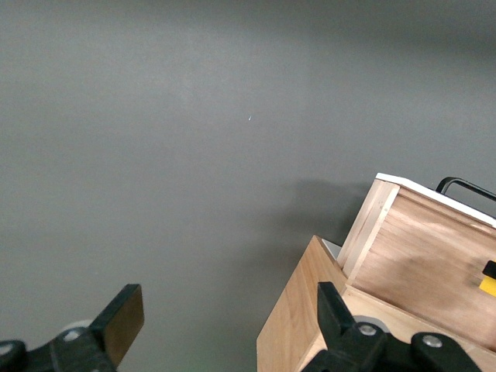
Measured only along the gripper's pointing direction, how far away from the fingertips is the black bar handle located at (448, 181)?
0.253 metres.
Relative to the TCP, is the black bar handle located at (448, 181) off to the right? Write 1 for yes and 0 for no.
1
